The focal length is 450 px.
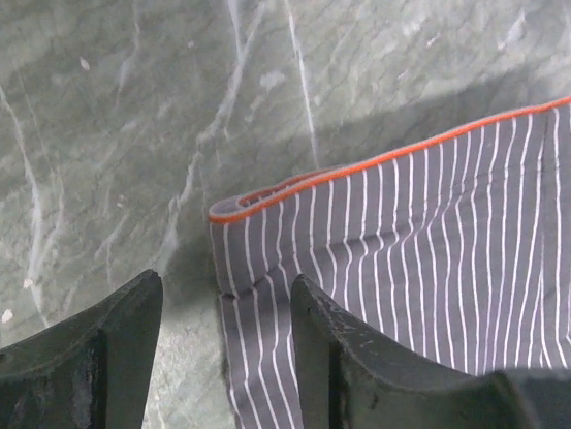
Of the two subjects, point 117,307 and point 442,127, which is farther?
point 442,127

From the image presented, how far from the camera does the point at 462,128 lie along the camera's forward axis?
0.178 meters

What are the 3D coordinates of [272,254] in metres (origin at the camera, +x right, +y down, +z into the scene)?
(-0.005, 0.014, 0.159)

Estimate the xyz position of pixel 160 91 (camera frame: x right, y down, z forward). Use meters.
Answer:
(-0.042, -0.041, 0.146)

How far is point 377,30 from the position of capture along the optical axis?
169 mm

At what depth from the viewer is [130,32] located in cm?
14.0

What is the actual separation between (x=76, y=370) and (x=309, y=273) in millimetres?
107

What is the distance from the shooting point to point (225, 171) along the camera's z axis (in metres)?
0.158

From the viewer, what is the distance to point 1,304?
5.48 inches

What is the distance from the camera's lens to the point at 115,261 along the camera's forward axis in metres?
0.150

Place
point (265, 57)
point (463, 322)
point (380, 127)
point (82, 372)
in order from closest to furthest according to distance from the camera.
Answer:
point (82, 372) < point (265, 57) < point (380, 127) < point (463, 322)

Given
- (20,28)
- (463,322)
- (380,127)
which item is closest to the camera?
(20,28)

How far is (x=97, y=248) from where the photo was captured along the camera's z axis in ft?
0.483

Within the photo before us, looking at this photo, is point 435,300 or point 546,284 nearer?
point 435,300

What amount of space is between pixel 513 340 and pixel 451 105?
112 mm

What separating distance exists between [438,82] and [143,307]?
14.1 centimetres

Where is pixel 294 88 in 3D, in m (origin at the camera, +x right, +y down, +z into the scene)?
(0.003, -0.045, 0.162)

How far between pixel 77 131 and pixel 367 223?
0.351 feet

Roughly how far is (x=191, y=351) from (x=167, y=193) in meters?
0.061

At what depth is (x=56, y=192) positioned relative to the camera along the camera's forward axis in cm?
14.0

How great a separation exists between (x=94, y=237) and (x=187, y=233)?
0.032 m

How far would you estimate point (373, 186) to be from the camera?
168 mm

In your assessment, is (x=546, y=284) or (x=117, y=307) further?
(x=546, y=284)
